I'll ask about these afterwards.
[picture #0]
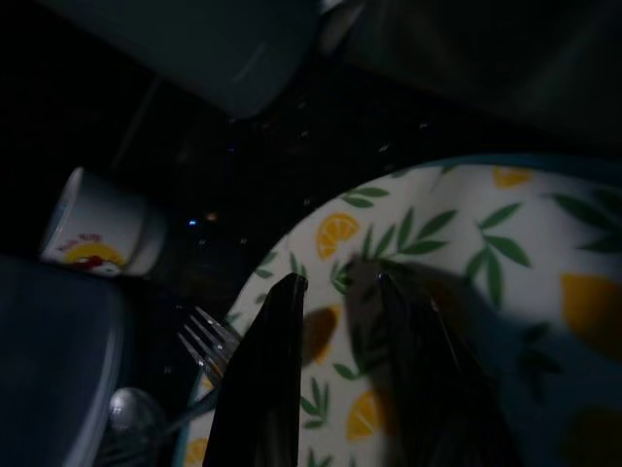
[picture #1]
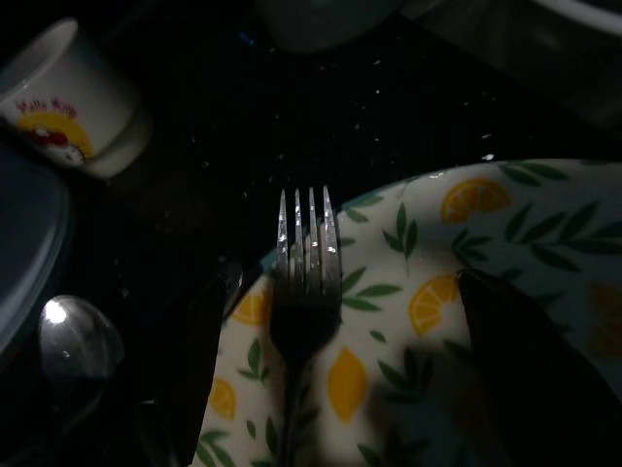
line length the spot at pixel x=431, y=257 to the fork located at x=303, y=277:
4.3 cm
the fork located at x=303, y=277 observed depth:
13.2 cm
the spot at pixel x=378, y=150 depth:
18.7 cm
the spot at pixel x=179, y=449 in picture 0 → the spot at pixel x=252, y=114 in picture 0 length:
19.8 cm
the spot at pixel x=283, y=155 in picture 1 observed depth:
21.5 cm
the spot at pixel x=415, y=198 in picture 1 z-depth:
13.5 cm
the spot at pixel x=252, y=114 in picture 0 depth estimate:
26.6 cm
